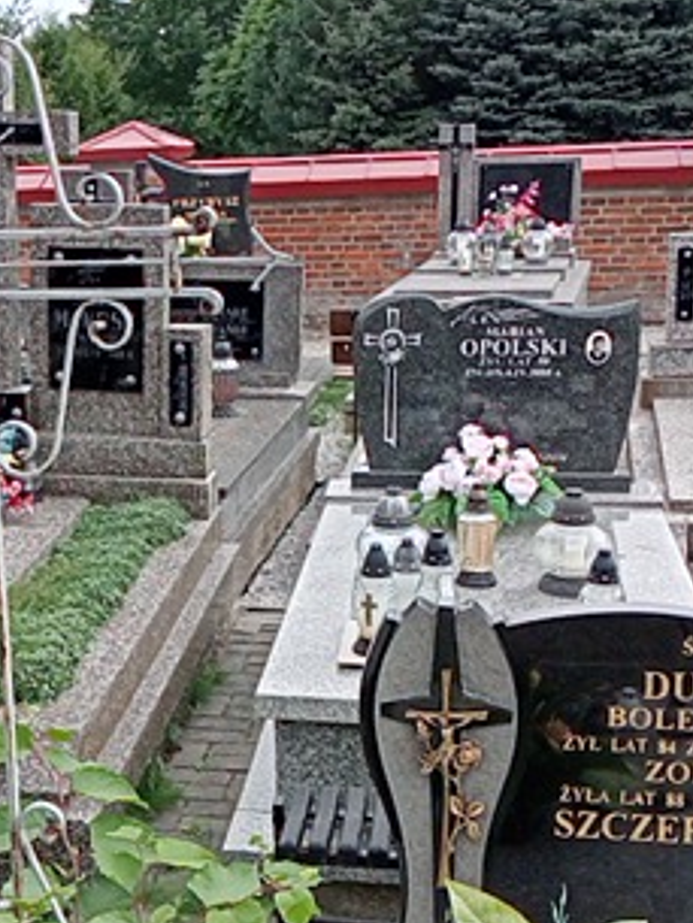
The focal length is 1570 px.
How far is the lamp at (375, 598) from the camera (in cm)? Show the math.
Opposite edges: (383, 542), (358, 657)
True size ~ 26.4 cm
Size in the image = sqrt((383 - 358)**2 + (657 - 542)**2) = 118 px
Distance from the camera = focal length * true size / size in the image = 1570 * 26.4 / 118 = 351.3 cm
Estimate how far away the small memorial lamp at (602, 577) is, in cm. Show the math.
Opposite edges: (604, 547), (604, 605)
True size ~ 14.1 cm
Size in the image = 605 - 547 = 58 px
Distance from the camera = focal length * true size / size in the image = 1570 * 14.1 / 58 = 381.7 cm
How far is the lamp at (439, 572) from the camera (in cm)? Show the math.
Opposite edges: (438, 530), (438, 606)
True size ~ 19.1 cm
Size in the image = 606 - 530 = 76 px
Distance from the camera = focal length * true size / size in the image = 1570 * 19.1 / 76 = 394.6 cm
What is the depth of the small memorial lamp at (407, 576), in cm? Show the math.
Opposite edges: (408, 530), (404, 610)
True size ~ 21.3 cm
Size in the image = sqrt((408 - 404)**2 + (610 - 530)**2) = 80 px
Distance from the camera = focal length * true size / size in the image = 1570 * 21.3 / 80 = 418.0 cm
